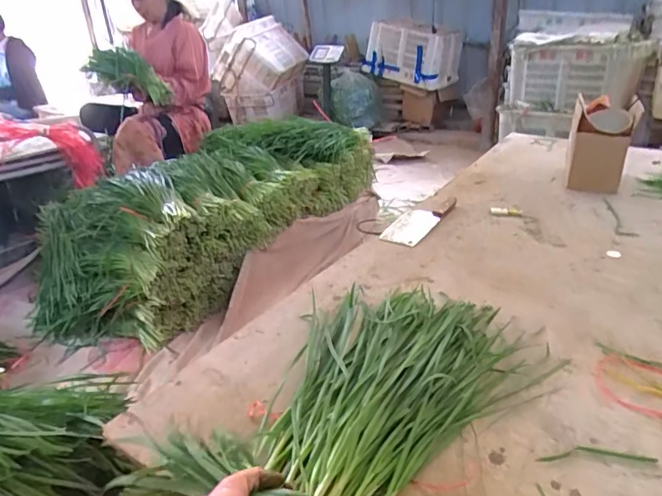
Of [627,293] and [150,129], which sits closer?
[627,293]

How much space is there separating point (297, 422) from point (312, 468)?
0.084 metres

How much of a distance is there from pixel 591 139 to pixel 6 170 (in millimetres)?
1780

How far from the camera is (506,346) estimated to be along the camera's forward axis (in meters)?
0.720

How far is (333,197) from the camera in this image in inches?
69.22

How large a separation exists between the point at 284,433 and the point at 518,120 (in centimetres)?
246.1

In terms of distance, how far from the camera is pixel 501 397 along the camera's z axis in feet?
2.049

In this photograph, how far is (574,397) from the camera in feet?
2.053

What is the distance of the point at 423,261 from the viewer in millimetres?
982

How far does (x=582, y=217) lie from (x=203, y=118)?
1746 mm

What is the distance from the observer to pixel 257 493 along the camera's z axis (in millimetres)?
387

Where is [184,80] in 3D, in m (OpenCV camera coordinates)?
(-0.644, -0.735, 2.113)

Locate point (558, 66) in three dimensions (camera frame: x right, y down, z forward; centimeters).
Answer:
(111.9, -89.3, 235.7)

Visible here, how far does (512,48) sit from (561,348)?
2.156 m

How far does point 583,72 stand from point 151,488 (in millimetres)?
2584

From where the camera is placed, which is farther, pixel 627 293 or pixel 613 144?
pixel 613 144

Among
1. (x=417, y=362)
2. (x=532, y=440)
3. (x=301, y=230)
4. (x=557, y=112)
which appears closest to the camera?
(x=532, y=440)

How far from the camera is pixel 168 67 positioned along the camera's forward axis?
2074 millimetres

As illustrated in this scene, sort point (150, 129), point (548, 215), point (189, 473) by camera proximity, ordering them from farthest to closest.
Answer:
point (150, 129) > point (548, 215) > point (189, 473)

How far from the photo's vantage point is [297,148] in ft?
5.631

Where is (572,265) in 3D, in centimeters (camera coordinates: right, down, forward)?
(47.0, 3.4, 93.5)

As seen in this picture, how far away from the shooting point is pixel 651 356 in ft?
2.271

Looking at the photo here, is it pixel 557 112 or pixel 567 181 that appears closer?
pixel 567 181
